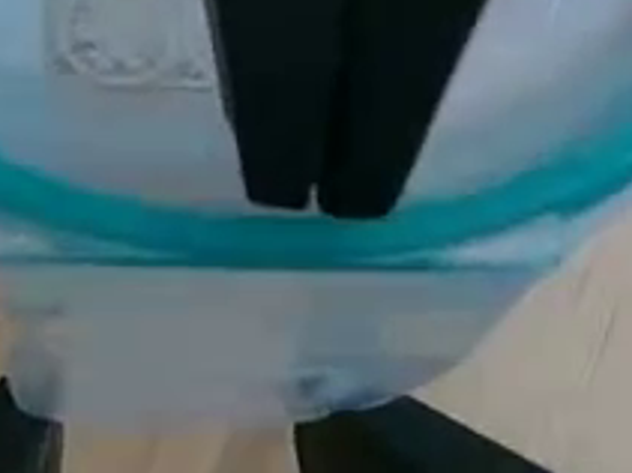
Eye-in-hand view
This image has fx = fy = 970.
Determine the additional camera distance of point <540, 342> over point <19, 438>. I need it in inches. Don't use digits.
five inches
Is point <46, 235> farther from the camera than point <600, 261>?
no
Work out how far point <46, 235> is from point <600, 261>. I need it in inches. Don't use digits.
six inches
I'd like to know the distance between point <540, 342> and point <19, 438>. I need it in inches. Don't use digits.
five inches
